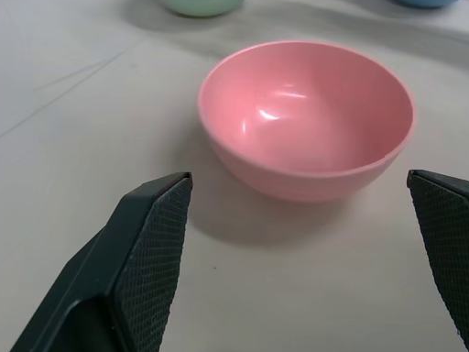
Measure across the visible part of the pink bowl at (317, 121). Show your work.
Real size ≈ 12.1 cm
Edges: (201, 121), (414, 121)
Size in pixels = 414 - 201 = 213 px
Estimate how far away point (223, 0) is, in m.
0.38
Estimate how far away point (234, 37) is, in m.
0.37
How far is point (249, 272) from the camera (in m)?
0.20
